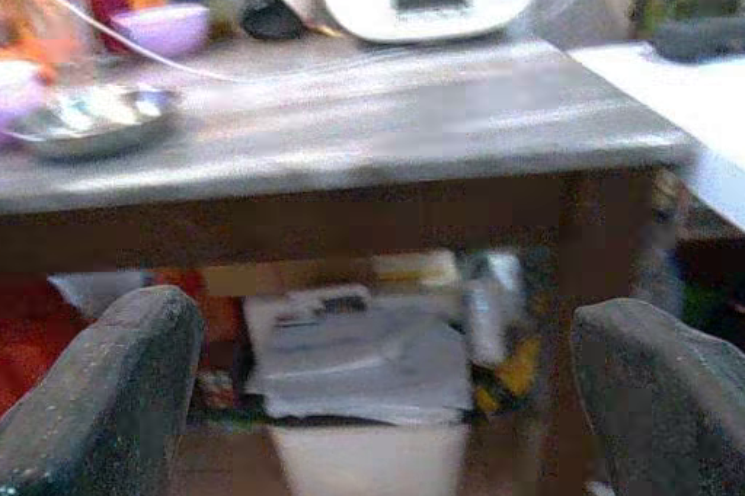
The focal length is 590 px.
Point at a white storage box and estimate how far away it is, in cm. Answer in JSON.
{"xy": [333, 463], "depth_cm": 95.4}
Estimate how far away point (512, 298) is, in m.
1.008
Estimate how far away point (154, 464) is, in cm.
8.0
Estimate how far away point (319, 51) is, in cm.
81.7
